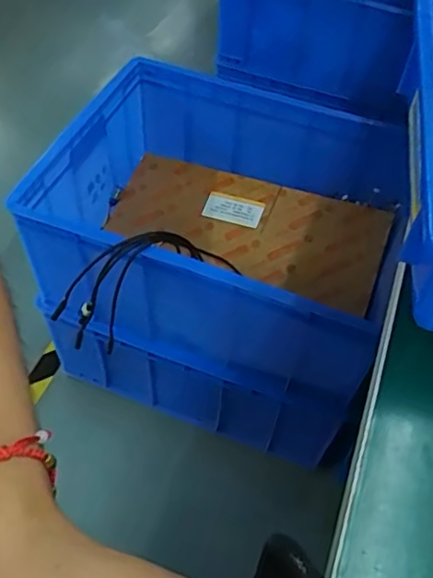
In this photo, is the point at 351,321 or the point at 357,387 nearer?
the point at 351,321

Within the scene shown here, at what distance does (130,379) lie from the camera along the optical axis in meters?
1.021

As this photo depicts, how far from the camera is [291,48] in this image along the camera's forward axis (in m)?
1.276

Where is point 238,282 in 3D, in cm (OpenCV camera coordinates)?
(2.6, -0.8, 70.3)

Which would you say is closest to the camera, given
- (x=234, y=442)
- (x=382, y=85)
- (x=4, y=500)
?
(x=4, y=500)

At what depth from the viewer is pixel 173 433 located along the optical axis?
106.8cm

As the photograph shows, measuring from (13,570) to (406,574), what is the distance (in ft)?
0.534

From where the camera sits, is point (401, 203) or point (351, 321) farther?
point (401, 203)

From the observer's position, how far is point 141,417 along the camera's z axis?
107.7cm

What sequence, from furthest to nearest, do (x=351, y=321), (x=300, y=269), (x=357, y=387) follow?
(x=300, y=269) > (x=357, y=387) > (x=351, y=321)

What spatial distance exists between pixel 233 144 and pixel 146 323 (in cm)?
36.6

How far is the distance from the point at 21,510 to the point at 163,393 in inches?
31.38

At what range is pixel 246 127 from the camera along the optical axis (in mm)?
989

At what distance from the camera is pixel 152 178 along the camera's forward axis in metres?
1.025

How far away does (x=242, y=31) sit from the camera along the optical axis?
1.321m

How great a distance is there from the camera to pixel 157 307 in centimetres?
82.8

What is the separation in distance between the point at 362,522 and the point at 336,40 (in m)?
1.142

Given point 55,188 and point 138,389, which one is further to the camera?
point 138,389

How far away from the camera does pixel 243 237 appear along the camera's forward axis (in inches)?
37.48

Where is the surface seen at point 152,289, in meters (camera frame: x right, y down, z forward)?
(-0.088, -0.001, 0.794)

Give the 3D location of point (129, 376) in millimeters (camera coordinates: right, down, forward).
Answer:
(-151, 151, 1016)

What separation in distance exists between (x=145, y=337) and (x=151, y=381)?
14.6 cm

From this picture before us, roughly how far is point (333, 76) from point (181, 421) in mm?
808
